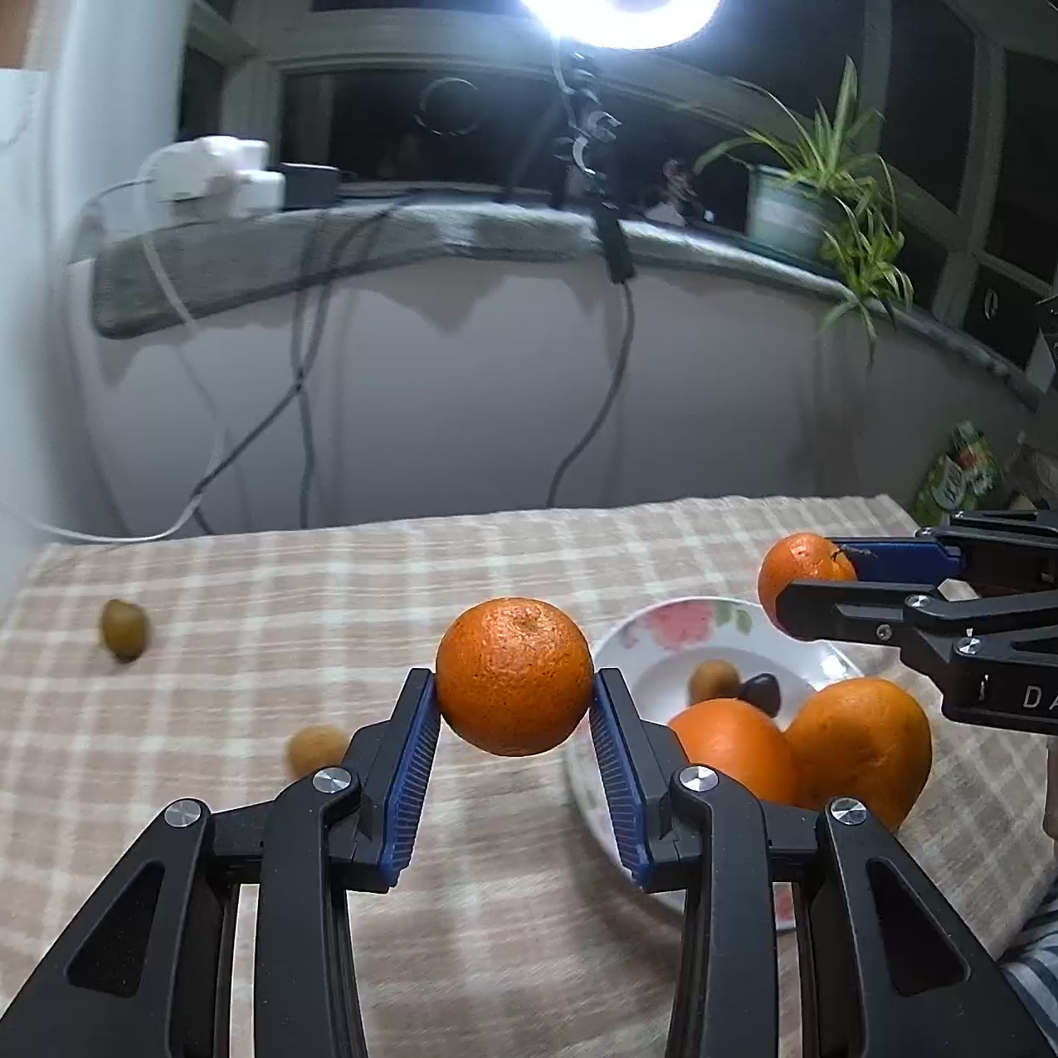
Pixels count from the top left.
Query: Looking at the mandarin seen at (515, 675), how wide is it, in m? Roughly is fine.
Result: It measures about 0.04 metres.
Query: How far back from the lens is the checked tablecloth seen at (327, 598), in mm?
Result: Depth: 276 millimetres.
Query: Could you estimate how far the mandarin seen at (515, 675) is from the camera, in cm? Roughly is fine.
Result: About 10 centimetres from the camera.
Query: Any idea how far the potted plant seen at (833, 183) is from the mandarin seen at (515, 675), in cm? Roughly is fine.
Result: It comes to 60 centimetres.
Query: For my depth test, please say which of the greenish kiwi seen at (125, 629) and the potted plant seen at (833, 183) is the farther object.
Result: The potted plant is more distant.
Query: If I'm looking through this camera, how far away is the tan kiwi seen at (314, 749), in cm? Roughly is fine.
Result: The camera is 19 centimetres from the tan kiwi seen at (314, 749).
